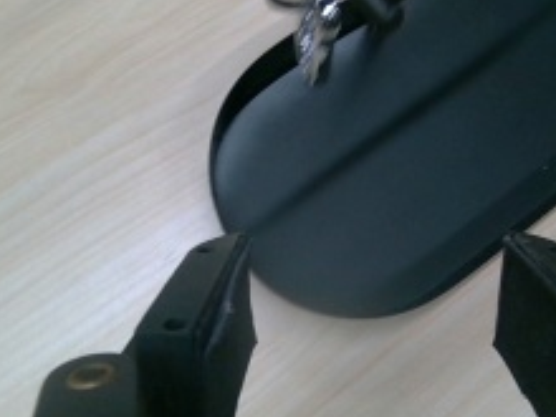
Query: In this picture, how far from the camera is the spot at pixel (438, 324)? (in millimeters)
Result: Around 289 mm.
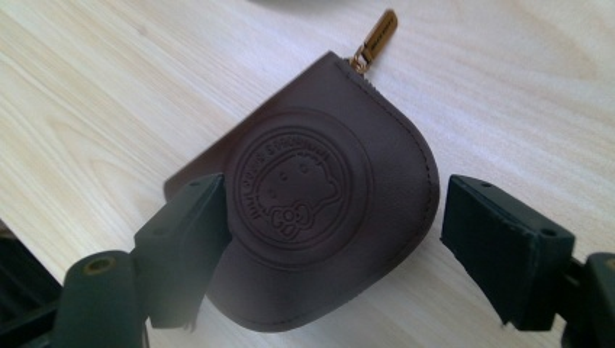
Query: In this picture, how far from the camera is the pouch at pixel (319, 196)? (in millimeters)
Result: Around 123 mm.
